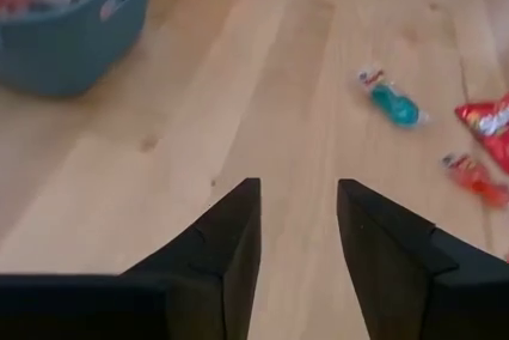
If the gripper's lateral error is its position minus the red candy packet at (508, 123)'s, with leftward positive in the camera view, is that error negative or positive?
positive
Suppose the red candy packet at (508, 123) stays put and the gripper edges right from the camera's view. Does the gap between them shrink?
yes
